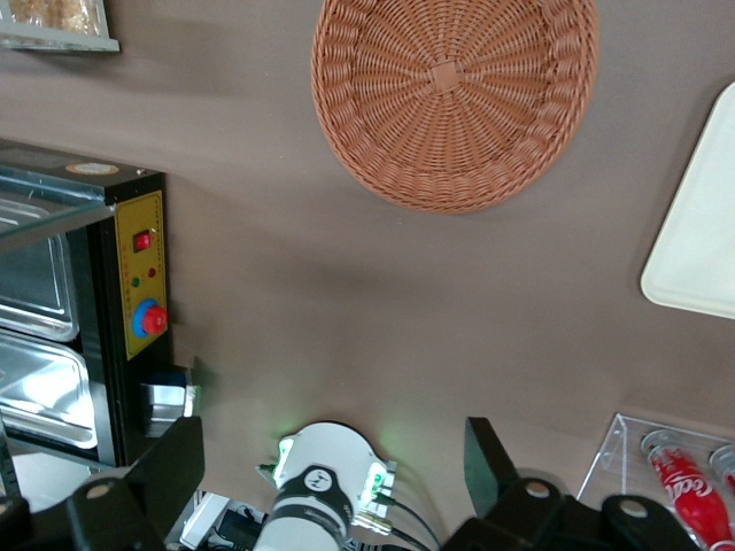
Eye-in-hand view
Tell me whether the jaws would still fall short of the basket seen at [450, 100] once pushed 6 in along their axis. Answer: Yep
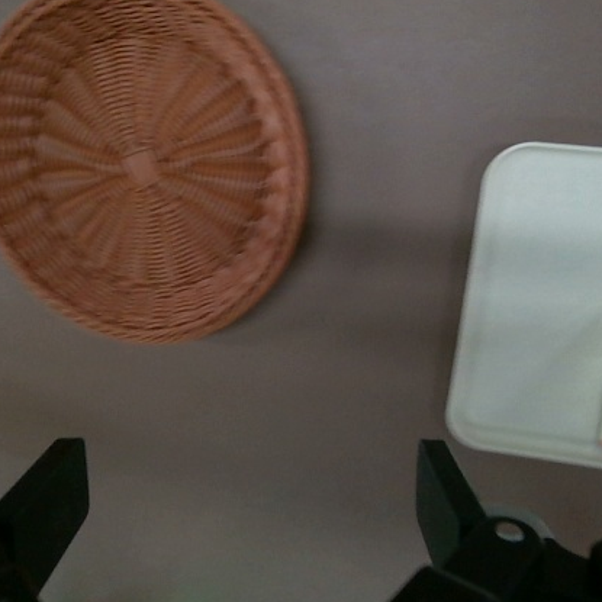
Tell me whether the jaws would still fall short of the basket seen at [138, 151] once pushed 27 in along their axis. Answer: Nope
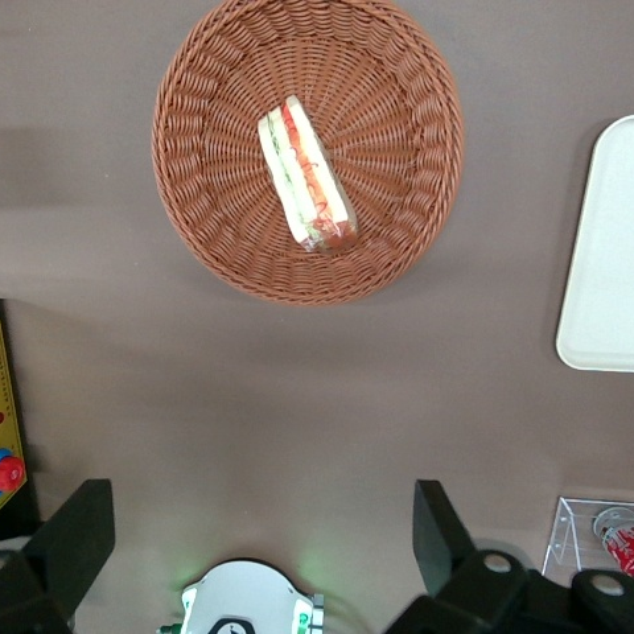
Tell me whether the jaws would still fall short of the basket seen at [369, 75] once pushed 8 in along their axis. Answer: Yep
